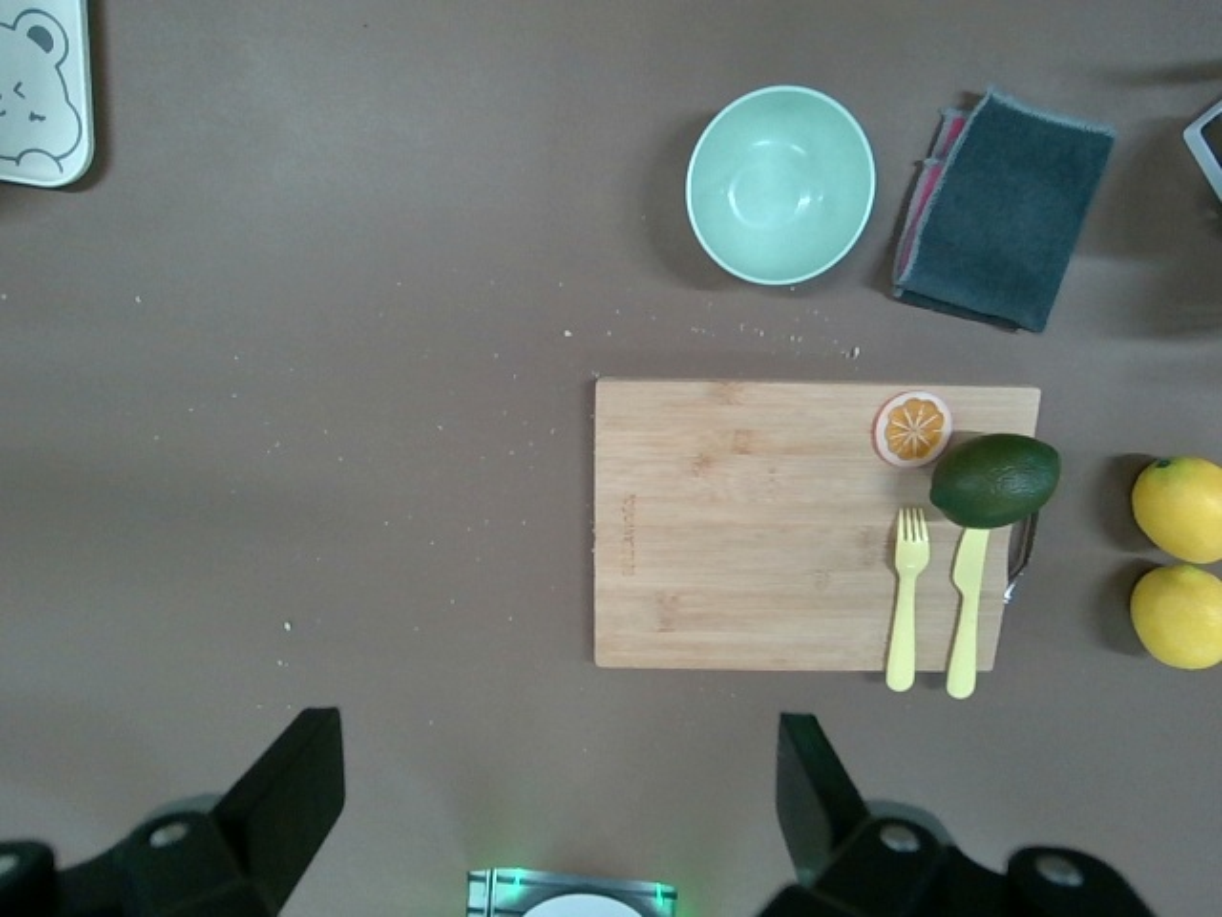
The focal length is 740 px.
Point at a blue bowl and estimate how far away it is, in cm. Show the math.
Pixel: (783, 163)
Edge pixels: (780, 86), (780, 283)
Size in pixels = 283 - 86 = 197 px
True size ≈ 12.0 cm
Distance from the camera = focal length * true size / size in pixels = 740 * 12.0 / 197 = 45.1 cm
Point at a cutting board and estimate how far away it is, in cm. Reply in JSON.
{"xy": [749, 497], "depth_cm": 56.5}
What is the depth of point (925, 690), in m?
0.623
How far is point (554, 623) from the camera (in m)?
0.613
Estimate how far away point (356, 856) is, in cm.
68.3
